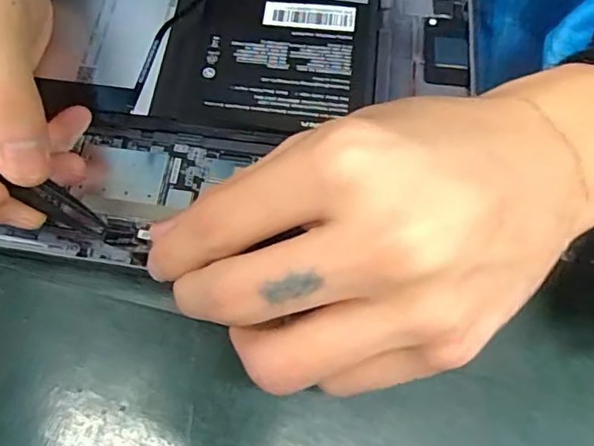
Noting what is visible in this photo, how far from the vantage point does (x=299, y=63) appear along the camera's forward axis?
10.16 inches

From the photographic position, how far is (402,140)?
0.496ft

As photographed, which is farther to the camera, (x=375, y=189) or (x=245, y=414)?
(x=245, y=414)

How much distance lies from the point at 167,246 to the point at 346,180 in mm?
71

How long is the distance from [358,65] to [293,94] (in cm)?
3.4

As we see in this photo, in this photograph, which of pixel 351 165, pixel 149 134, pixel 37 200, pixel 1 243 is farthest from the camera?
pixel 149 134

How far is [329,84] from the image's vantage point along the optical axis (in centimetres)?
25.4

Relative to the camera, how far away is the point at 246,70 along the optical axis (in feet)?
0.835

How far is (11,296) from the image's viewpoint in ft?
1.469

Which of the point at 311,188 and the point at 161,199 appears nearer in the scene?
the point at 311,188

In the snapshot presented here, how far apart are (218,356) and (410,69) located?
0.153 metres

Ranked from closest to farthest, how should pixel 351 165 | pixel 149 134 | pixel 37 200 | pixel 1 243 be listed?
pixel 351 165
pixel 37 200
pixel 1 243
pixel 149 134

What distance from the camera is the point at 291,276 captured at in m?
0.149

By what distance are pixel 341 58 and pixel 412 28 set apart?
0.039 m

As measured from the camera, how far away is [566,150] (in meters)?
0.185

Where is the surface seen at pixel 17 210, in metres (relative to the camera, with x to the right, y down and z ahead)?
(-0.095, -0.004, 0.179)

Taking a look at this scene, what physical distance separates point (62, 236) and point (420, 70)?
17.4 centimetres

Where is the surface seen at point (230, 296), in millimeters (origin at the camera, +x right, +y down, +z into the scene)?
(-19, 20, 156)

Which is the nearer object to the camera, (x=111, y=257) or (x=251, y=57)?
(x=111, y=257)

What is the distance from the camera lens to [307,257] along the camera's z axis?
148 mm

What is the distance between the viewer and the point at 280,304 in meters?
0.153

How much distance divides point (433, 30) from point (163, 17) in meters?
0.129

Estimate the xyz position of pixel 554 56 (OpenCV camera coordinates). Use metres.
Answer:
(0.111, -0.074, 0.261)
